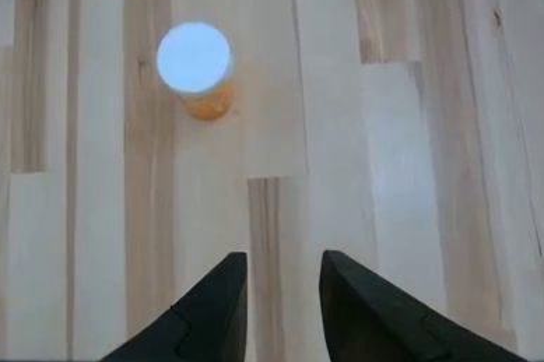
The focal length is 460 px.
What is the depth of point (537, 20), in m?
0.330
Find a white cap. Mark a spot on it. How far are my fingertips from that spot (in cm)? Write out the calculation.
Where the fingertips would meet: at (284, 271), depth ≈ 10.9 cm
White cap: at (195, 63), depth ≈ 27.2 cm
Ahead = object depth - fingertip depth = 27.2 - 10.9 = 16.3 cm
Right of the fingertips ≈ -3.8 cm
Down from the fingertips ≈ -9.7 cm
Total distance = √(ahead² + right² + down²) = √(16.3² + (-3.8)² + (-9.7)²) = 19.3 cm
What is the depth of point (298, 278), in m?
0.316
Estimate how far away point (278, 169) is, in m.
0.328
